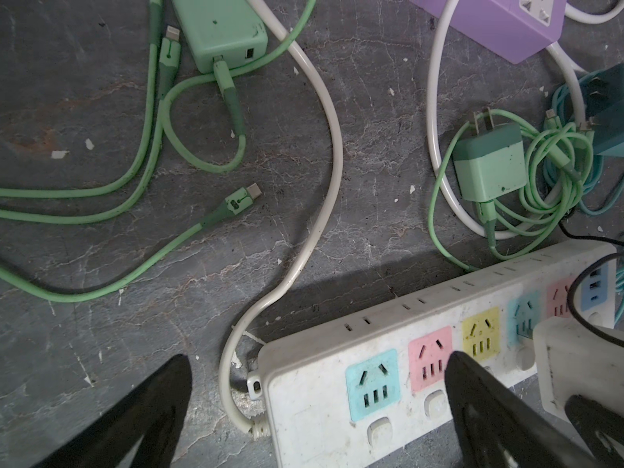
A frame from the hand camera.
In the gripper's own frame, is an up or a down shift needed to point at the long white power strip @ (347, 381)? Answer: down
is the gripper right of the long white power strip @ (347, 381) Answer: No
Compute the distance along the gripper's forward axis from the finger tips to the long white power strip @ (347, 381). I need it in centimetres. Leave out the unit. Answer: 3.1
